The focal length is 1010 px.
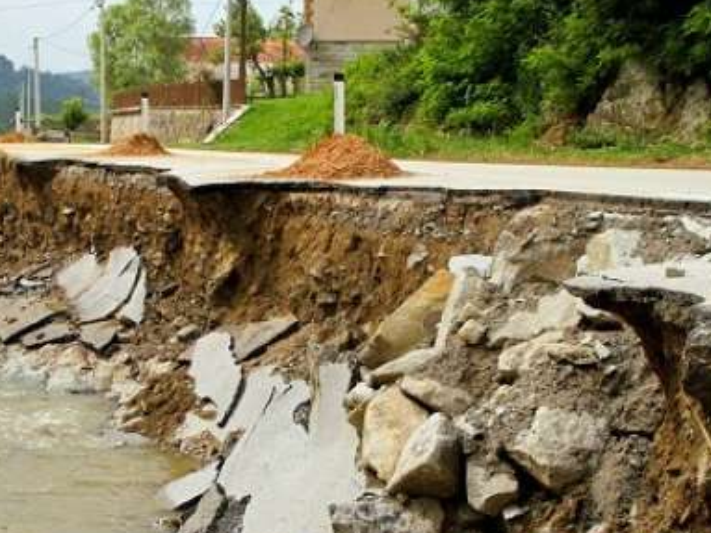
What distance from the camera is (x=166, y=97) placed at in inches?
1453

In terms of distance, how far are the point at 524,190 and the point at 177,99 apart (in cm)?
3105

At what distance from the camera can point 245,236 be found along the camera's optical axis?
369 inches

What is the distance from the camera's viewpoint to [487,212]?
275 inches

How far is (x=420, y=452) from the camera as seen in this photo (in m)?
4.53

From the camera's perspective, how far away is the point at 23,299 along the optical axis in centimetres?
1275

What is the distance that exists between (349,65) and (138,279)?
1414 cm

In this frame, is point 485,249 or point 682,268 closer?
point 682,268

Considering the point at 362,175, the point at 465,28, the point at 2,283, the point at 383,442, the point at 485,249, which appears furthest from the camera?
the point at 465,28

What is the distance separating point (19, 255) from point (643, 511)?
42.4 ft

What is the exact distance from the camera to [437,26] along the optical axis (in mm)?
19487

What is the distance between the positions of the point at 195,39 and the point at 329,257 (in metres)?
64.3

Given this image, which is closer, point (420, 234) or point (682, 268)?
point (682, 268)

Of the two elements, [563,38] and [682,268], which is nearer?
[682,268]

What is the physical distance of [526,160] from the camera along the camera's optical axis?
13.3 m

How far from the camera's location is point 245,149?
20.4m

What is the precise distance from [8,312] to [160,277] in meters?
2.69

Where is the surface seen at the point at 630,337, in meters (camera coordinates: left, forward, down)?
(-1.22, 4.56, 0.31)

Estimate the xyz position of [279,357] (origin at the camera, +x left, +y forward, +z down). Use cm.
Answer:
(61, 804, 73)

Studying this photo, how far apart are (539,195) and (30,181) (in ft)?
35.3

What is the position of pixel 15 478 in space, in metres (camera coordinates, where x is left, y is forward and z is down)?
(2.51, 7.36, 1.57)

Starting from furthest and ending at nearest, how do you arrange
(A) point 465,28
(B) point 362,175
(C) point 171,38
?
1. (C) point 171,38
2. (A) point 465,28
3. (B) point 362,175

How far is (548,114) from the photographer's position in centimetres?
1631
